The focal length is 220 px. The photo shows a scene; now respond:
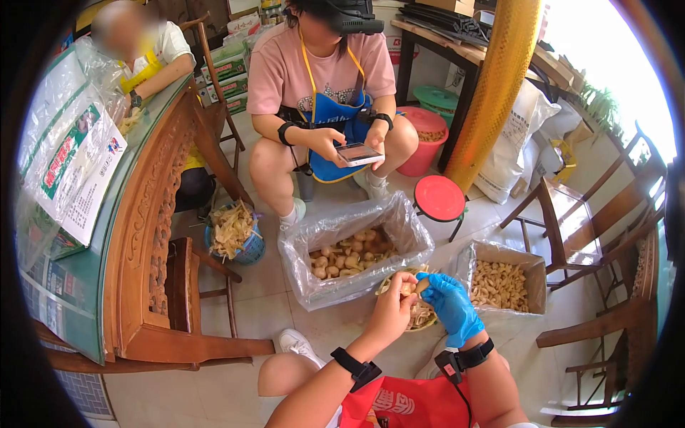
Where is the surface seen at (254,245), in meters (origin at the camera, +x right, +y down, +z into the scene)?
(-0.380, 0.136, 0.826)

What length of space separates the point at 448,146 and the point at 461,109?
0.906ft

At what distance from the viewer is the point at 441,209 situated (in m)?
0.789

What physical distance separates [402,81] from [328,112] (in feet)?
2.877

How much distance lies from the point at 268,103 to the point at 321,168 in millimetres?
304

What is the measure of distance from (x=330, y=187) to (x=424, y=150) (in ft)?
1.591

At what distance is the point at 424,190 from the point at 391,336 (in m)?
0.656

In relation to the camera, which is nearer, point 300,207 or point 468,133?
point 468,133

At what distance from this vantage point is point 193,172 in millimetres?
673

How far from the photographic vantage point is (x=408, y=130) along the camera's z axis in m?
0.602

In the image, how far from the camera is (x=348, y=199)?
1080mm

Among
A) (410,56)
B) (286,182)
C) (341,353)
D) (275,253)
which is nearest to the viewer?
(341,353)

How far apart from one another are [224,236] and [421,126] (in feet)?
3.227

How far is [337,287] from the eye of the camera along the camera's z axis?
0.589 m

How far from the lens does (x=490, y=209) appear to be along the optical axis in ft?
3.375

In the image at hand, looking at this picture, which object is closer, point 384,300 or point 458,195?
point 384,300

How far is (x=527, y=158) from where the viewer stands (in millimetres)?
920

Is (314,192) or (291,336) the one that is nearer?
(291,336)

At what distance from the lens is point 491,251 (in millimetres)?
639

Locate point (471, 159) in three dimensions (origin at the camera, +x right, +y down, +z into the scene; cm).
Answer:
(51.7, -22.2, 79.4)

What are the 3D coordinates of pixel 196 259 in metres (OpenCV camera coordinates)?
(-0.492, 0.152, 0.577)

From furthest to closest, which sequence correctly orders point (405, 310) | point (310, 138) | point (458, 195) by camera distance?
point (458, 195), point (310, 138), point (405, 310)

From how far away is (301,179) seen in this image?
102.5 cm
